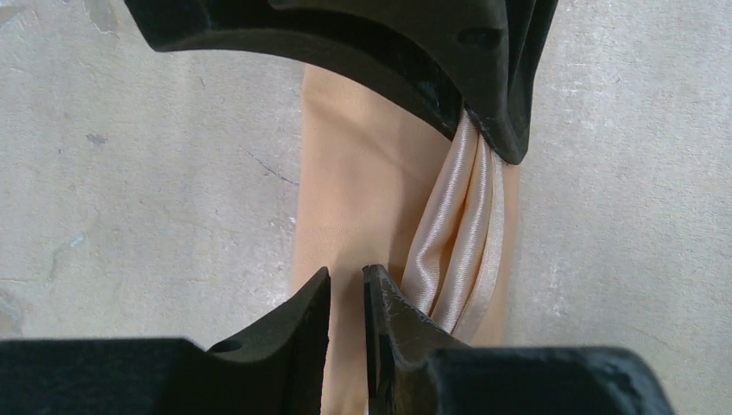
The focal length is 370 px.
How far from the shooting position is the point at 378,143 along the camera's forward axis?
16.2cm

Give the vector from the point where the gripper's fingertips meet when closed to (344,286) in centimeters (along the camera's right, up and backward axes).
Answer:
(-0.4, -0.9, -1.9)

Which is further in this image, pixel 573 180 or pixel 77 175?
pixel 77 175

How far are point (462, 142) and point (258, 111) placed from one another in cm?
10.2

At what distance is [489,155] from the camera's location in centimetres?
12.5

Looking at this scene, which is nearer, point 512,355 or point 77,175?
point 512,355

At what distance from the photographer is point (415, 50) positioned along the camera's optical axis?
94 mm

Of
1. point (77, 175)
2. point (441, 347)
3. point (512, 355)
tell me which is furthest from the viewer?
point (77, 175)

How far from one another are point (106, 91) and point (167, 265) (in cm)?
9.2

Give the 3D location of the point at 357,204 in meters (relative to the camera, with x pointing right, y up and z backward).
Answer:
(-0.006, 0.003, -0.165)

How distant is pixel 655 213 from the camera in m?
0.16

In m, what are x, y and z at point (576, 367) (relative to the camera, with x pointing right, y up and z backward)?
(0.018, -0.014, -0.033)

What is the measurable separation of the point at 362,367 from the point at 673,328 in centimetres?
13.7

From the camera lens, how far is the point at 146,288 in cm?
18.7

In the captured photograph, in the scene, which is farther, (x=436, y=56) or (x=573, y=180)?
(x=573, y=180)

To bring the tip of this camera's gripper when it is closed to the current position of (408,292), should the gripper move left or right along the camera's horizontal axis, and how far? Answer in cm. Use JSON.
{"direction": "right", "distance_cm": 2.2}

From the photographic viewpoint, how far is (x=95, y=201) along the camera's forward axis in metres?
0.19

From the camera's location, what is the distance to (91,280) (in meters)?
0.19

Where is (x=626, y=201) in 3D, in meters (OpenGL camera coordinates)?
(0.109, 0.004, -0.158)

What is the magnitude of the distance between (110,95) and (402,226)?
158 millimetres

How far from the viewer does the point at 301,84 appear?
170 millimetres

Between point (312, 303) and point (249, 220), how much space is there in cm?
8.8

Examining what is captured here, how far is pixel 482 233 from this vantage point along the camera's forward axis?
0.13 meters

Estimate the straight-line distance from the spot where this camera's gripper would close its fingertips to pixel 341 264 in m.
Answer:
0.02

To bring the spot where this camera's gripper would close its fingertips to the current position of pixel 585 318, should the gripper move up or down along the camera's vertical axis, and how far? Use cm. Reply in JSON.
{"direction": "down", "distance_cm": 2.3}

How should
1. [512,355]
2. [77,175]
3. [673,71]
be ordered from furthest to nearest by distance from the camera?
[77,175], [673,71], [512,355]

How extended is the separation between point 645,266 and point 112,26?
0.27 m
